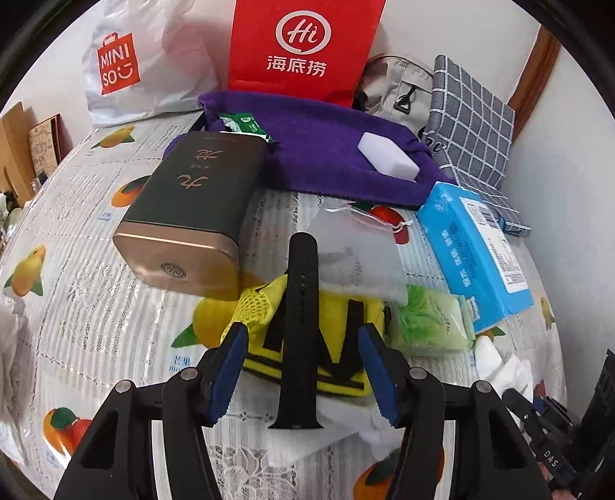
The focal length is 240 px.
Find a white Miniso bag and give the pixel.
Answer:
(130, 65)

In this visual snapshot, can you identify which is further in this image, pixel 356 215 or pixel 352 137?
pixel 352 137

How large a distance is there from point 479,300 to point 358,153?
0.246 metres

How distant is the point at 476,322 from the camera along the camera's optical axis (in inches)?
6.71

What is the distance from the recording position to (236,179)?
14.1cm

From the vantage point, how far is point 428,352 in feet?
0.496

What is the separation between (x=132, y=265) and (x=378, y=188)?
232 mm

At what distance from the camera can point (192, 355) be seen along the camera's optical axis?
0.420 ft

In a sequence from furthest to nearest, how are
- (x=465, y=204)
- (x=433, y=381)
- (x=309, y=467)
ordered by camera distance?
(x=465, y=204), (x=309, y=467), (x=433, y=381)

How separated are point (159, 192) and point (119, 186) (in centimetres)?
14.5

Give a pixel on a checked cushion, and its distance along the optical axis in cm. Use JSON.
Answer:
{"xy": [469, 115], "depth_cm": 30.8}

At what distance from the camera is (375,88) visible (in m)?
0.357

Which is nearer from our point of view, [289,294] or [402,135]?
[289,294]

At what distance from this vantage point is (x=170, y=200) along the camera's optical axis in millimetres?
121

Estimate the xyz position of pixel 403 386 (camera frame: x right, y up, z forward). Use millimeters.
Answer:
(34, -46, 67)

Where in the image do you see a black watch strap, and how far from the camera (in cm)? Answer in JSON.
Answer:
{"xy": [302, 327], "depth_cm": 13.1}

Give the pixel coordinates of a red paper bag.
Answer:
[304, 49]

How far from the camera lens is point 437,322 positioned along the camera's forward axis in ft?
0.512

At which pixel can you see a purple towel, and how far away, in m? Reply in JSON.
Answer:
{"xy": [327, 154], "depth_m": 0.294}

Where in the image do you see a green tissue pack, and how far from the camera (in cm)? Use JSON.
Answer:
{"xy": [435, 323], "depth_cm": 15.5}

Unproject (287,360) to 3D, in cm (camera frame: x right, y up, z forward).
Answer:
(-1.1, -6.1, 12.1)

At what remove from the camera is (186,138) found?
0.163 m

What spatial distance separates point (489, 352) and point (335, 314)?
176 mm
